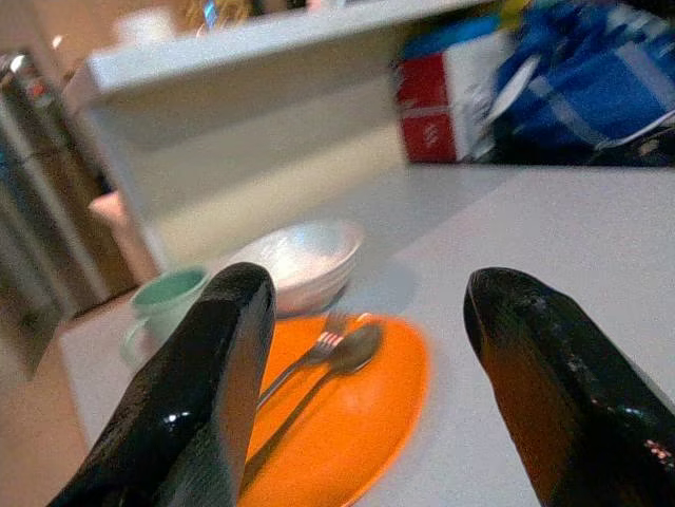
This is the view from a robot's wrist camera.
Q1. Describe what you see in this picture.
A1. Between my two dark gripper fingers is an orange plate holding a fork and a spoon, with a white bowl and a pale green mug nearby on a light counter, and a red and white box and a blue bag or cloth in the blurry background.

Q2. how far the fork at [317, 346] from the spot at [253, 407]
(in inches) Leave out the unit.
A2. 11.9

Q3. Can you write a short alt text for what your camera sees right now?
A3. Tableware, including an orange plate with cutlery on it, on a pale counter between two black gripper fingers.

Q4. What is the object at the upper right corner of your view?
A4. It looks like a blue bag or bundle of blue fabric with lighter stripes.

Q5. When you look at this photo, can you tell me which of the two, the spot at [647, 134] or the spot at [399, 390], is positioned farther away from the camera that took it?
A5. spot at [647, 134]

